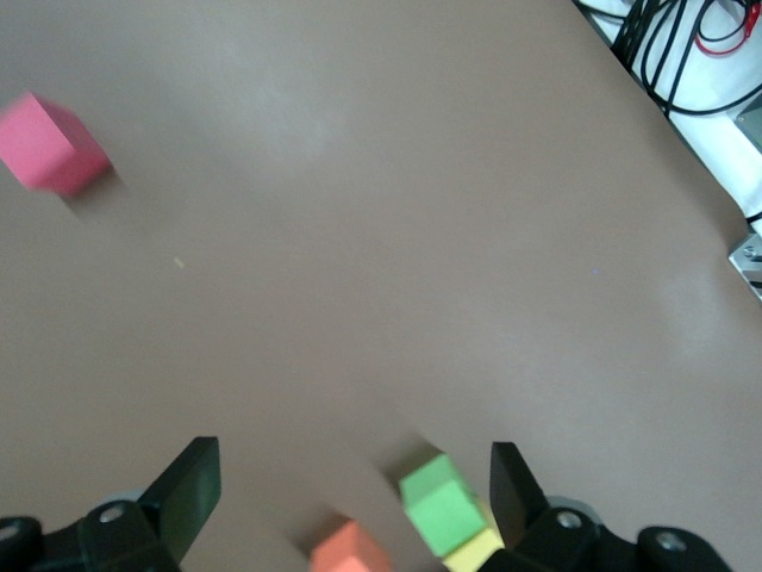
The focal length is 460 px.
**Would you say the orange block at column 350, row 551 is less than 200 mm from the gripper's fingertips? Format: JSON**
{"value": false}

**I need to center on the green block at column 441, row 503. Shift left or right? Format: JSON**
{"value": "right"}

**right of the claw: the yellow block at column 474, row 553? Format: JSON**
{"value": true}

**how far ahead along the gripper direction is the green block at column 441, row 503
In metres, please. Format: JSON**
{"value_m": 0.277}

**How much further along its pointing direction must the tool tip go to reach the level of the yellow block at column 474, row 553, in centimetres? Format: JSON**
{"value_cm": 27.8}

